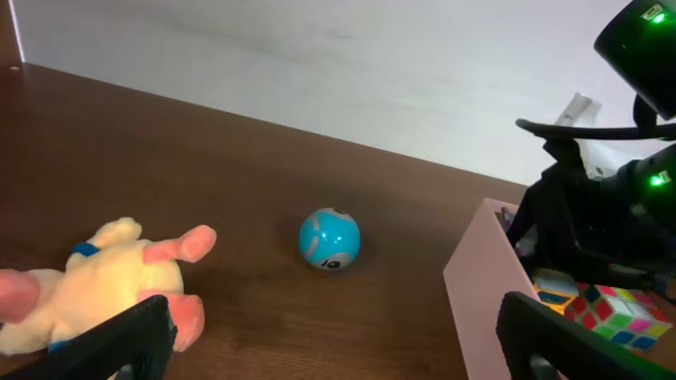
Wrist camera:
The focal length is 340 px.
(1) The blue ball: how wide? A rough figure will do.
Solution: ~6 centimeters.
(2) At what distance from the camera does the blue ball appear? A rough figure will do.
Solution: ~31 centimeters.
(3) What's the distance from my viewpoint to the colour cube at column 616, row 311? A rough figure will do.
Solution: ~30 centimeters.
